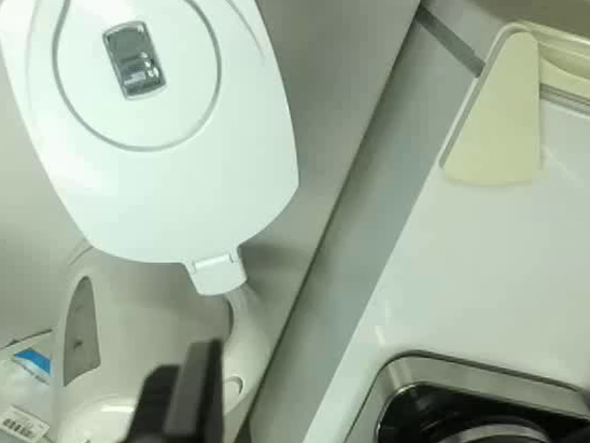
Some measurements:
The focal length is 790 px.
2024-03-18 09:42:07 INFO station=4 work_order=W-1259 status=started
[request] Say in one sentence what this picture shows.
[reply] A close view of a counter with a white lidded jug, what looks like a white kettle, and part of a white appliance with a metal-rimmed opening.
[request] Estimate the distance between the camera and the white filter jug at (151,109). Answer in centimetres. A rough figure will do. Tell me briefly.
[reply] 42 centimetres.
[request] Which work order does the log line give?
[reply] W-1259
[request] So which is further, the spot at pixel (51,56) or the spot at pixel (283,68)? Tell me briefly.
[reply] The spot at pixel (283,68) is the farther one.
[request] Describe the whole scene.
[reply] A white lid with a round outline and a small grey window fills the upper left, with a white kettle-like container below it and a dark, blurry shape at the bottom edge. A grey strip runs diagonally between these and a white surface on the right, which has a cream-coloured rounded piece at the top and a metal-rimmed dark recess at the bottom. Part of a plastic packet with a barcode shows in the lower left corner.
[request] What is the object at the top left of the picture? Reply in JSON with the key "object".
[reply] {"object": "white jug lid with a small grey display window"}
